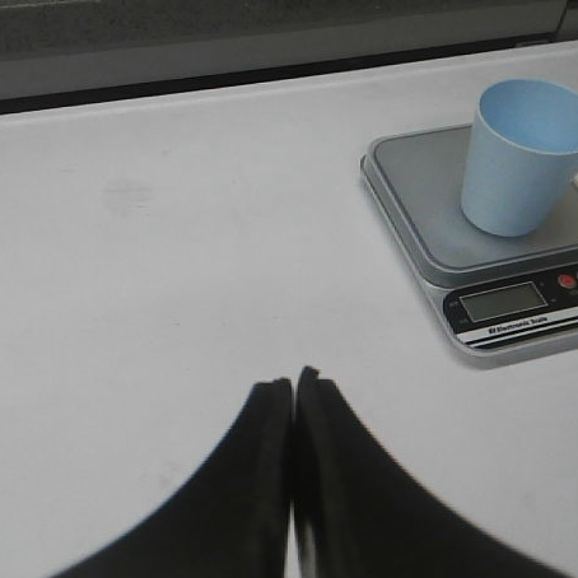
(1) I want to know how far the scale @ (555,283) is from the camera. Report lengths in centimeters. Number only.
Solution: 42.8
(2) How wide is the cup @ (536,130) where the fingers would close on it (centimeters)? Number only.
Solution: 6.9
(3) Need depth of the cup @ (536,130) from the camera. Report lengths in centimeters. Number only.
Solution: 42.1
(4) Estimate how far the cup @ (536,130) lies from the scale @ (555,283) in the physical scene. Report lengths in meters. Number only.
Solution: 0.104
